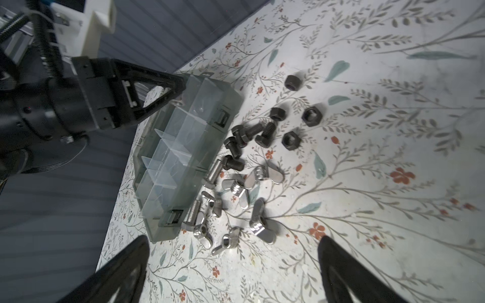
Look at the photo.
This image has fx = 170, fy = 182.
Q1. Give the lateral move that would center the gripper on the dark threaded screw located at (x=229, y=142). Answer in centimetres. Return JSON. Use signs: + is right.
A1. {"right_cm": -0.4}

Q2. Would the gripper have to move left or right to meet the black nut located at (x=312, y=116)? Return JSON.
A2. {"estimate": "right"}

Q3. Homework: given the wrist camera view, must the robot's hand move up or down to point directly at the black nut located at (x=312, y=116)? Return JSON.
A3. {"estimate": "up"}

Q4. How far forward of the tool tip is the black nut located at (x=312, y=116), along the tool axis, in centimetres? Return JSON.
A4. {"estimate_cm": 15.0}

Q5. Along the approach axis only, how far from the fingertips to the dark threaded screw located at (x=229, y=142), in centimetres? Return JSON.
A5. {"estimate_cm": 19.7}

